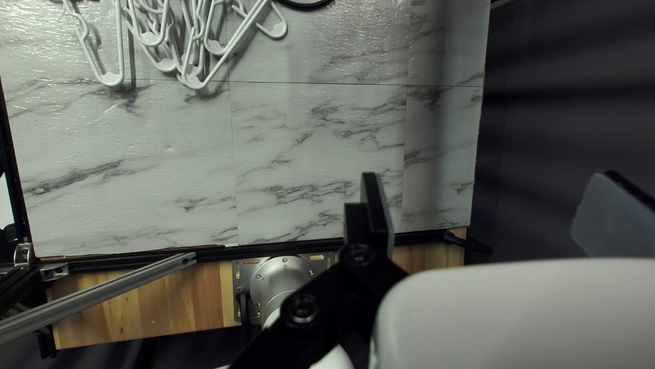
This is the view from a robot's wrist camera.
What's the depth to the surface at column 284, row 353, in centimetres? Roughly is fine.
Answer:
8 cm
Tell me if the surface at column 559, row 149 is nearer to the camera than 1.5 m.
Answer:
yes
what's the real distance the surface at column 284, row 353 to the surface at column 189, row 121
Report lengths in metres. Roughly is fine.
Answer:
0.56 m
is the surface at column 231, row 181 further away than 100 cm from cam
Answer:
no
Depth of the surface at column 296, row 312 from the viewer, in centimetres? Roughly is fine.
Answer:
9 cm
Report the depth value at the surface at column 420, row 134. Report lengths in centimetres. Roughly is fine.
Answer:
68 cm
